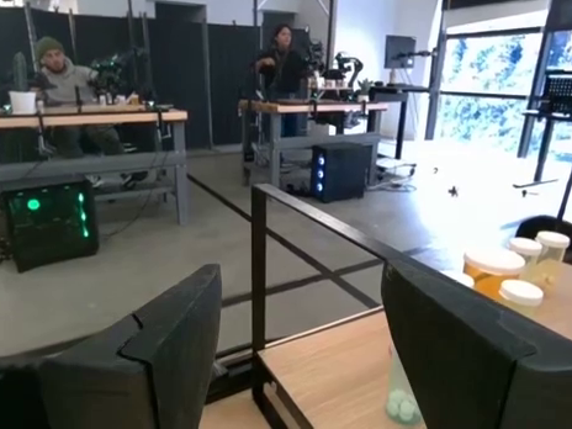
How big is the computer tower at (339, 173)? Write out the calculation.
Real size: about 45.6 cm
Edges: (337, 200), (343, 143)
Size in the image = sqrt((343 - 337)^2 + (200 - 143)^2) = 57 px
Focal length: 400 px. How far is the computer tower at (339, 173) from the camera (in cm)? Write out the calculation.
Distance from the camera = focal length * real size / size in the image = 400 * 45.6 / 57 = 320.0 cm
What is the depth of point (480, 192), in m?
3.519
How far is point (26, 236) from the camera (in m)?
2.244
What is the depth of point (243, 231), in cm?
281.9
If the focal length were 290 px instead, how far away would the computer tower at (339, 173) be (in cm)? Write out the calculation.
Distance from the camera = focal length * real size / size in the image = 290 * 45.6 / 57 = 232.0 cm
